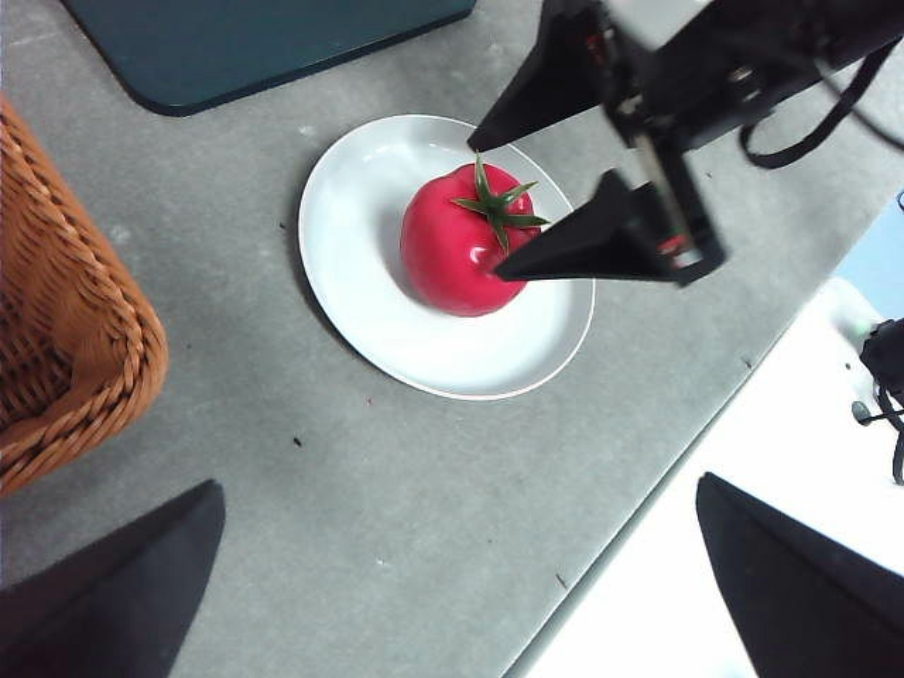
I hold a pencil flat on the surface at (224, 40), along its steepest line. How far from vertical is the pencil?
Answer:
88°.
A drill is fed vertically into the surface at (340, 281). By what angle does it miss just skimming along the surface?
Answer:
79°.
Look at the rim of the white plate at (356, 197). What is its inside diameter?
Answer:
17.7 cm.
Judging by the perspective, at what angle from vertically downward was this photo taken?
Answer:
31°.
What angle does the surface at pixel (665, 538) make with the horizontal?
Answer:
0°.
